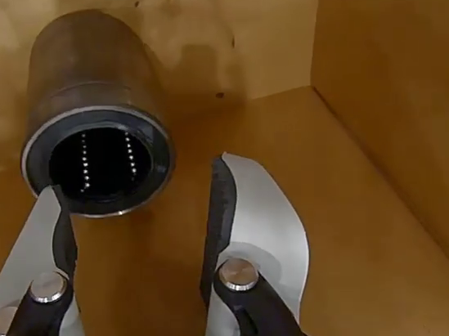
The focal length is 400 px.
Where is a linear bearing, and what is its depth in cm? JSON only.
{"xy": [94, 109], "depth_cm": 12.7}
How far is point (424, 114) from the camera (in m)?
0.130
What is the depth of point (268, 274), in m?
0.086
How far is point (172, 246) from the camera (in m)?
0.167
